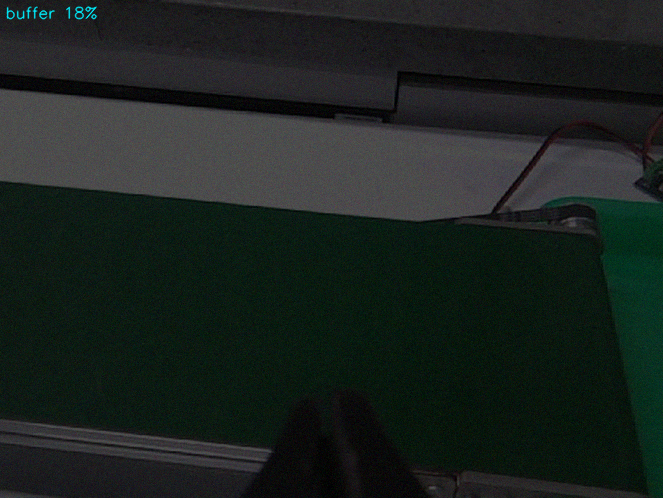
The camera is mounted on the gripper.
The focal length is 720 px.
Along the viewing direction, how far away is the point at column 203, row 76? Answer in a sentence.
The photo places the point at column 203, row 76 at a depth of 57.4 centimetres.
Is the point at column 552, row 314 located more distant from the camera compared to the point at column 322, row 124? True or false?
false
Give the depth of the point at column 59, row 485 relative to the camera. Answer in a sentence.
The camera is separated from the point at column 59, row 485 by 36.0 centimetres.
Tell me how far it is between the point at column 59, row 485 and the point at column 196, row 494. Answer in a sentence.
From the point at column 59, row 485 to the point at column 196, row 494 it is 6.9 centimetres.
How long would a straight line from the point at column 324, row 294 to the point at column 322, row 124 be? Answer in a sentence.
From the point at column 324, row 294 to the point at column 322, row 124 it is 24.4 centimetres.
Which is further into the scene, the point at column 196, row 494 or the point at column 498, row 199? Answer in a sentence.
From the camera's viewpoint, the farther of the point at column 196, row 494 and the point at column 498, row 199 is the point at column 498, row 199.
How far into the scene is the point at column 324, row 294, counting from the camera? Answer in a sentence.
The camera's distance to the point at column 324, row 294 comes out to 36.5 centimetres.
